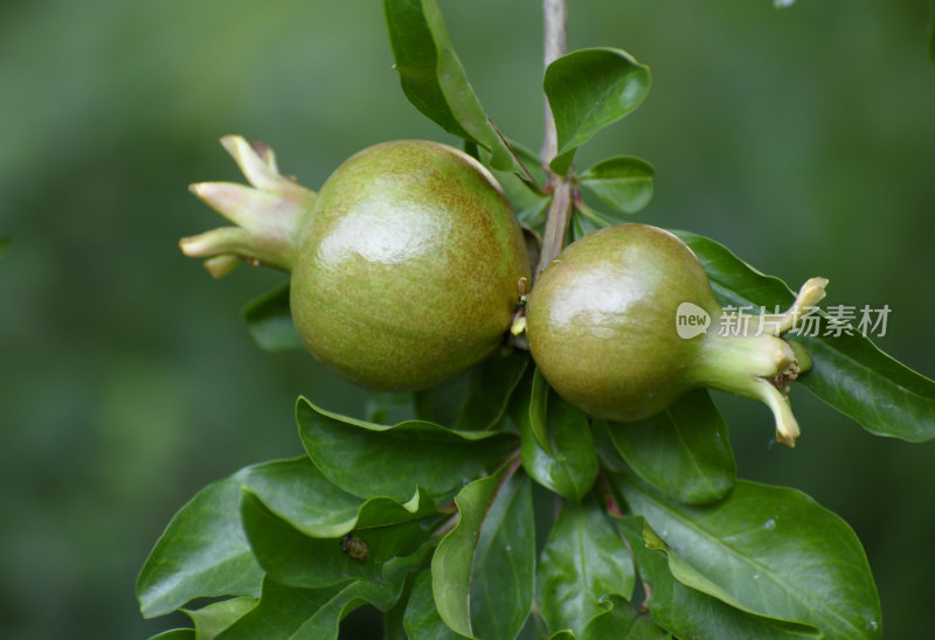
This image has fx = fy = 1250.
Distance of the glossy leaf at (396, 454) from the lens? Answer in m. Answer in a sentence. The estimated depth of the glossy leaf at (396, 454) from the camera is 0.224 meters.
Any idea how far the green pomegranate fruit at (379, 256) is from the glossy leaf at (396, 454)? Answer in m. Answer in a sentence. From the green pomegranate fruit at (379, 256) to the glossy leaf at (396, 454) it is 0.037 meters.
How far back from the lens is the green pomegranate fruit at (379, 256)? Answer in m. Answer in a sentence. The depth of the green pomegranate fruit at (379, 256) is 0.212 meters.
